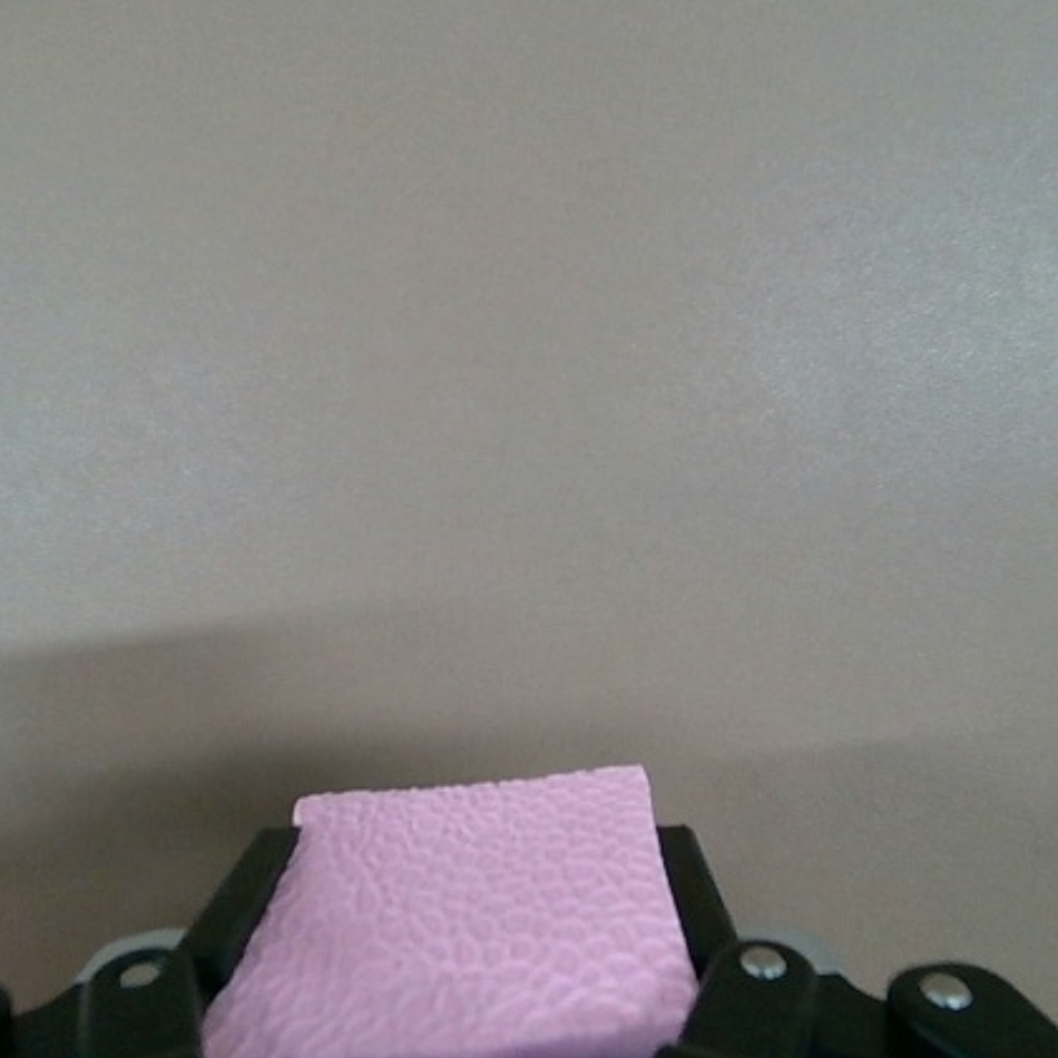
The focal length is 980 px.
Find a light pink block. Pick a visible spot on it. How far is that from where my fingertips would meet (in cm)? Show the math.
Where the fingertips would meet: at (477, 865), depth ≈ 16.4 cm
Light pink block: at (471, 946), depth ≈ 12.2 cm
Forward = object depth − fingertip depth = 12.2 − 16.4 = -4.2 cm
Right of the fingertips ≈ 0.2 cm
Down from the fingertips ≈ -0.5 cm
Total distance = √(forward² + right² + down²) = √((-4.2)² + 0.2² + (-0.5)²) = 4.2 cm
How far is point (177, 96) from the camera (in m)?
0.29
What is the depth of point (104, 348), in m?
0.29
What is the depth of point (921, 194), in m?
0.26
